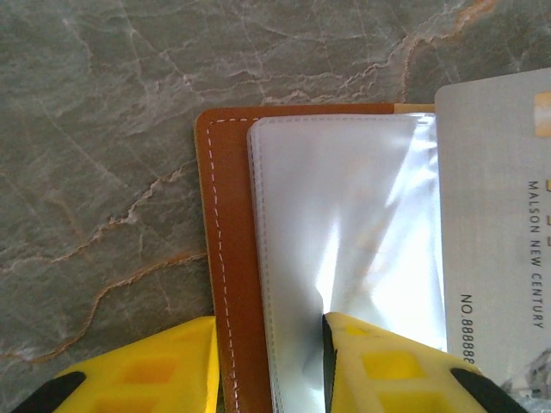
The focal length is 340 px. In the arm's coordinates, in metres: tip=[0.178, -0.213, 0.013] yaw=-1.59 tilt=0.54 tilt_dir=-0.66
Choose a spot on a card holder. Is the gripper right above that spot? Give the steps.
Card holder: pixel (227, 259)
Going straight down, the gripper lands at: (275, 332)
Offset right in the image ≈ -0.012 m
Offset up in the image ≈ 0.021 m
Image right, in the arm's axes = (cos(yaw), sin(yaw)) = (cos(-1.59), sin(-1.59)) = (-0.019, -1.000)
Image up, in the arm's axes = (-sin(yaw), cos(yaw)) = (1.000, -0.019)
Move = offset right · image right + offset up · image up = -0.012 · (-0.019, -1.000) + 0.021 · (1.000, -0.019) = (0.021, 0.012) m
Goal = tip + move = (0.178, -0.213) + (0.021, 0.012) = (0.199, -0.201) m
Distance to move = √(0.021² + 0.012²) = 0.024 m
Lined up (within 0.02 m)? 0.024 ≥ 0.02, so no
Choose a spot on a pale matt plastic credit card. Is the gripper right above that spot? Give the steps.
Pale matt plastic credit card: pixel (495, 215)
Going straight down, the gripper lands at: (275, 332)
Offset right in the image ≈ 0.057 m
Offset up in the image ≈ 0.031 m
Image right, in the arm's axes = (cos(yaw), sin(yaw)) = (cos(-1.59), sin(-1.59)) = (-0.019, -1.000)
Image up, in the arm's axes = (-sin(yaw), cos(yaw)) = (1.000, -0.019)
Move = offset right · image right + offset up · image up = 0.057 · (-0.019, -1.000) + 0.031 · (1.000, -0.019) = (0.030, -0.058) m
Goal = tip + move = (0.178, -0.213) + (0.030, -0.058) = (0.208, -0.271) m
Distance to move = √(0.030² + (-0.058)²) = 0.065 m
Lined up (within 0.02 m)? 0.065 ≥ 0.02, so no
